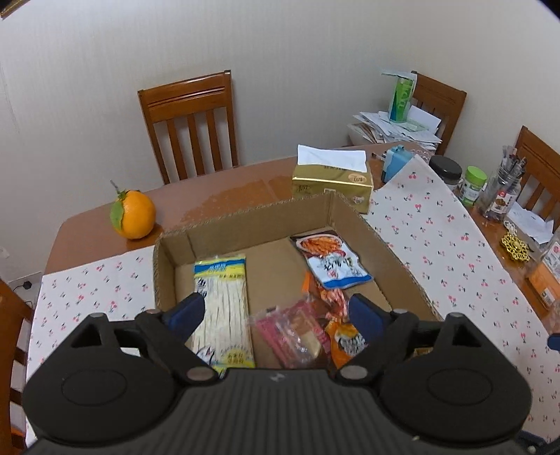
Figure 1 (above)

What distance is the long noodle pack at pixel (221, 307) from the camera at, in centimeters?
Approximately 27.5 centimetres.

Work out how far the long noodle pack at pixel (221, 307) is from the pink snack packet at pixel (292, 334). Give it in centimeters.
Approximately 8.5 centimetres.

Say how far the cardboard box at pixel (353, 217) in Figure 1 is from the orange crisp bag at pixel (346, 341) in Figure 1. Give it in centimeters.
Approximately 16.1 centimetres.

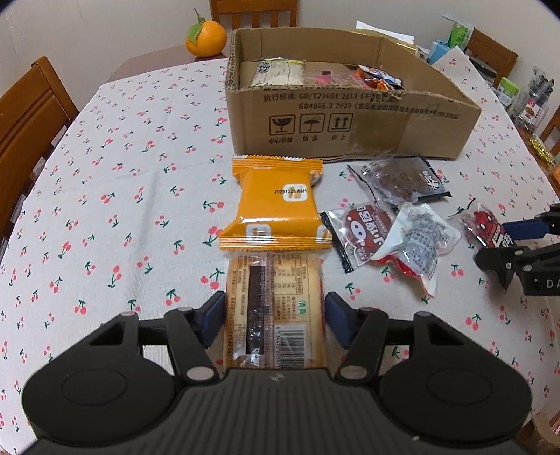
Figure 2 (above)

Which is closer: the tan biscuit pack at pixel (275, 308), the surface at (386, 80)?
The tan biscuit pack at pixel (275, 308).

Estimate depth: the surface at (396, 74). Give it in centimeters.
Approximately 32.3 centimetres.

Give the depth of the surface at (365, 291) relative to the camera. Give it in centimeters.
Approximately 16.7 centimetres.

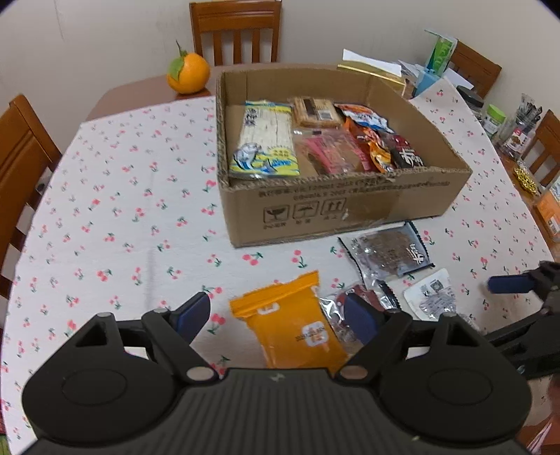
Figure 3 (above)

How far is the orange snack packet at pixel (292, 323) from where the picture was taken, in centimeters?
Approximately 17.3 centimetres.

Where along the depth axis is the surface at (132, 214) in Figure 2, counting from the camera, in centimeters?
Approximately 20.0 centimetres.

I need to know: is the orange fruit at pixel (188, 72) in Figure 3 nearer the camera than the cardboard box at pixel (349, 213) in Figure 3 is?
No.

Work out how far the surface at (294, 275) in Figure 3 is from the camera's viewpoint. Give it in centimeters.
Approximately 22.4 centimetres.

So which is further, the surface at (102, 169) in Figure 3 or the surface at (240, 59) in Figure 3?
The surface at (240, 59) in Figure 3.

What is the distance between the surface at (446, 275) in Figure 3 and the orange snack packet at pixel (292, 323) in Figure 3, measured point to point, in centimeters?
Approximately 16.8 centimetres.

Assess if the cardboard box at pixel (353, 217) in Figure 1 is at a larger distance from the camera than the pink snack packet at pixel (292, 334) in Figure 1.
Yes.

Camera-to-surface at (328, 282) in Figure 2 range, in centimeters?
Approximately 17.0 centimetres.

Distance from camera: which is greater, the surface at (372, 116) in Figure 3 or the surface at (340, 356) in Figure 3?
The surface at (372, 116) in Figure 3.

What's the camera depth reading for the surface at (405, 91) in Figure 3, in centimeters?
Approximately 49.1 centimetres.

